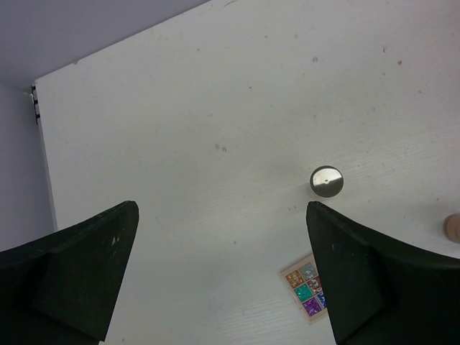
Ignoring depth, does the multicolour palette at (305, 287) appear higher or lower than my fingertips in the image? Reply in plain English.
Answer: In the image, the multicolour palette at (305, 287) appears lower than the fingertips.
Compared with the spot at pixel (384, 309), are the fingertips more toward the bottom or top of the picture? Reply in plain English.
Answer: The fingertips are closer to the top edge than the spot at pixel (384, 309).
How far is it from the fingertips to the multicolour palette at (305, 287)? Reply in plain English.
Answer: Distance from the fingertips to the multicolour palette at (305, 287): 26.3 centimetres.
